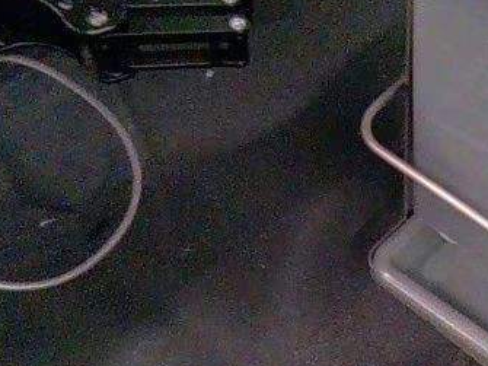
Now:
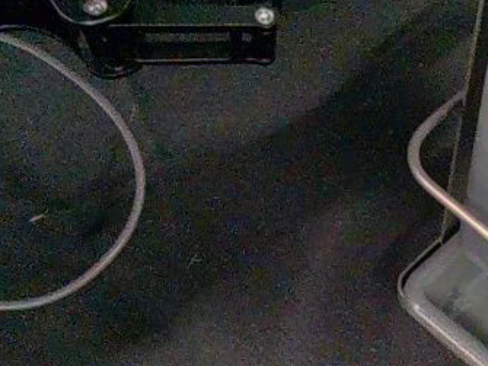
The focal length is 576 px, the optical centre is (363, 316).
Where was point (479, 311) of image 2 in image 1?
[441, 276]
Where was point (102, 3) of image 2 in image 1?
[103, 17]
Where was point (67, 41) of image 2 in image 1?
[74, 53]
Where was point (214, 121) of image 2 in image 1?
[202, 131]
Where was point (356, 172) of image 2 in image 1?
[329, 168]
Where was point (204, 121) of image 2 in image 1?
[193, 132]
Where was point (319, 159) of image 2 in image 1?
[296, 159]
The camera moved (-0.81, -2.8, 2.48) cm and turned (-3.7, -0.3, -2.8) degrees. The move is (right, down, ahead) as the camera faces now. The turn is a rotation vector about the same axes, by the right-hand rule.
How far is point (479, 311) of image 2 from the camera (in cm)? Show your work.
In image 1: (441, 276)
Lens distortion: small
Corrected for the turn = (441, 276) rotated by (3.7, 0.3, 2.8) degrees = (447, 242)
Shift in y = 242 − 311 = -69 px
Pixels from centre = 242 − 316 = -74 px
Depth = (focal length × move down − pixels from centre × move ahead) ÷ shift = (576 × (-2.8) − (-74) × 2.48) ÷ (-69) = (-1612.8 − (-183.52)) ÷ (-69) = -1429.28 ÷ (-69) = 20.7 cm
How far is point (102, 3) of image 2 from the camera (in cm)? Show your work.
In image 1: (103, 17)
Lens distortion: small
Corrected for the turn = (103, 17) rotated by (3.7, 0.3, 2.8) degrees = (113, -44)
Shift in y = -44 − 3 = -47 px
Pixels from centre = -44 − 316 = -360 px
Depth = (focal length × move down − pixels from centre × move ahead) ÷ shift = (576 × (-2.8) − (-360) × 2.48) ÷ (-47) = (-1612.8 − (-892.8)) ÷ (-47) = -720 ÷ (-47) = 15.3 cm
